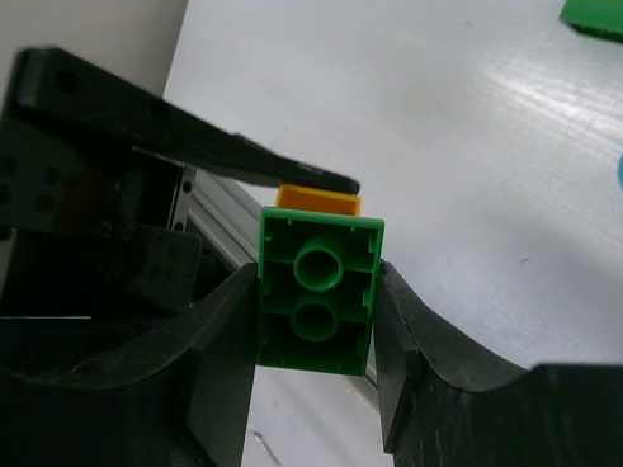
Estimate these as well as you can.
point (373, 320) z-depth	13 centimetres
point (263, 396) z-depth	54 centimetres
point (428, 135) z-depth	39 centimetres
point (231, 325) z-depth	10 centimetres
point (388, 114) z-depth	42 centimetres
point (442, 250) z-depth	38 centimetres
